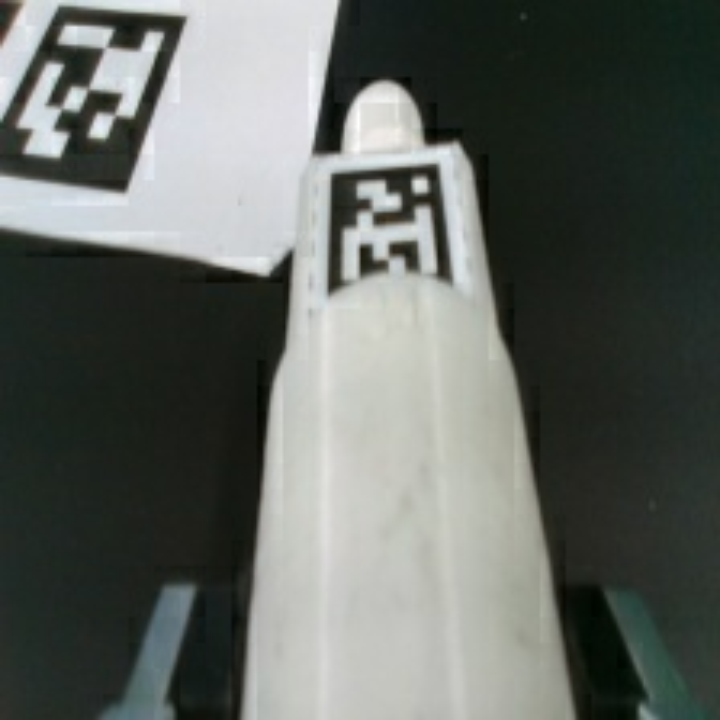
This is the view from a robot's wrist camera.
Question: Depth reading at point (130, 390) in centimeters? Tell me briefly.
Answer: Point (130, 390) is at a depth of 11.7 cm.

Question: If I'm looking through this camera, how far away is point (461, 75) in centimeters? Tell me briefly.
Answer: Seen from the camera, point (461, 75) lies at a depth of 15.2 cm.

Question: Point (110, 213) — depth in centimeters? Tell me briefly.
Answer: Seen from the camera, point (110, 213) lies at a depth of 13.6 cm.

